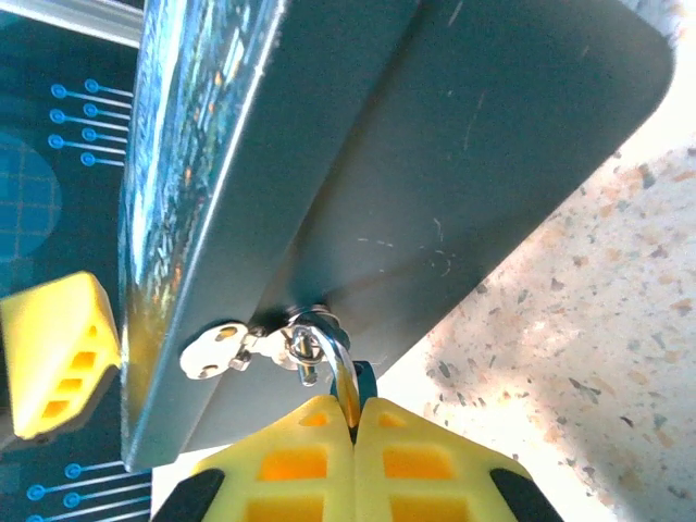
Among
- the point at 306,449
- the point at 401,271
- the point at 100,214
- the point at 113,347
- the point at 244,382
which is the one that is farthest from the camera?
the point at 100,214

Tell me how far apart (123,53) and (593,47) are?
0.760 m

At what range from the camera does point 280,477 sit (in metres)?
0.071

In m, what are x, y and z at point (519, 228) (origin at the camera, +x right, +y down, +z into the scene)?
(0.038, -0.008, 0.095)

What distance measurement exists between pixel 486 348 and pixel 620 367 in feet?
0.107

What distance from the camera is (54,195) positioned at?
0.584 m

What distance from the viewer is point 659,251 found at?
77 mm

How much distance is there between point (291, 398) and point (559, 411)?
3.10 inches

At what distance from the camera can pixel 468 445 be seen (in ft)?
0.230

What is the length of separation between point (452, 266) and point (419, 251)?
1.5 centimetres

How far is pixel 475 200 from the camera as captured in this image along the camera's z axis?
0.079 m

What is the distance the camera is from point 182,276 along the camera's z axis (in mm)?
70

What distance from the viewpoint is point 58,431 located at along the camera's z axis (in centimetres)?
16.8

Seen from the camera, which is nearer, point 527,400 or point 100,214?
point 527,400

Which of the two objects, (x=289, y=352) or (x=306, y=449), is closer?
(x=306, y=449)

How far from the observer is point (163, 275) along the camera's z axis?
0.273 ft

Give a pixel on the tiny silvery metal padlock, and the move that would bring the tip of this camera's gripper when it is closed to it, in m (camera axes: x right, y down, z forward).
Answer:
(343, 375), offset (-0.003, -0.013, -0.008)

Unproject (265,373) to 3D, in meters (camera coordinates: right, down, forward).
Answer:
(-0.022, 0.029, 0.113)
